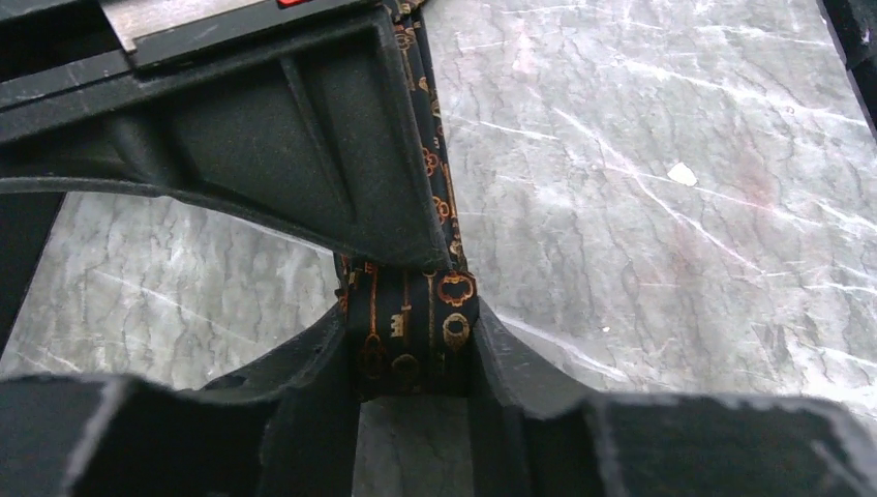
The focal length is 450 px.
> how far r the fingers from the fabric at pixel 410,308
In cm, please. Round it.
3 cm
